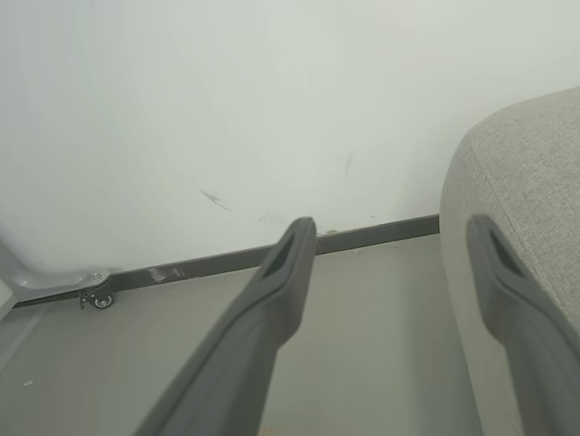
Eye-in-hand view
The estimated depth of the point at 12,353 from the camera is 90.9 centimetres.
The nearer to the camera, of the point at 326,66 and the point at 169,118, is the point at 326,66.
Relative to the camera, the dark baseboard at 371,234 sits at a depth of 80.4 centimetres.
